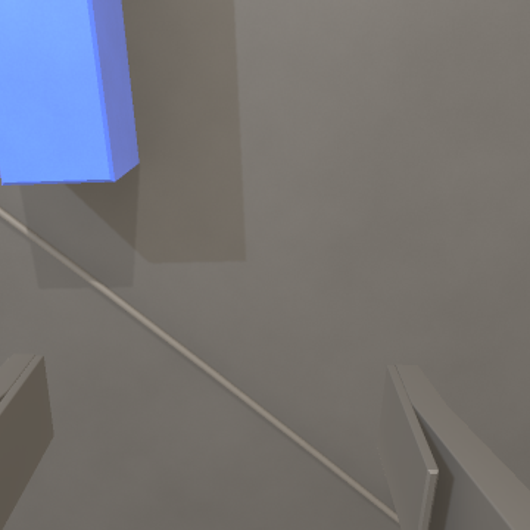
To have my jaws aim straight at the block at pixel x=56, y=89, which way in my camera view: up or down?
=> Up.
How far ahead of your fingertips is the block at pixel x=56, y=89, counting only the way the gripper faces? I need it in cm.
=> About 7.0 centimetres.
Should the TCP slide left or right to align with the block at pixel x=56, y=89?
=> Left.
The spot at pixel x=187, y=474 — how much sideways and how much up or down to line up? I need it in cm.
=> 2.5 centimetres to the left, then 11.7 centimetres down.
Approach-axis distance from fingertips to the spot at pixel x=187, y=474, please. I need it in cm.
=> About 10.7 centimetres.
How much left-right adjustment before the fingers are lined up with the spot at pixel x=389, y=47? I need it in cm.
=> 5.7 centimetres to the right.
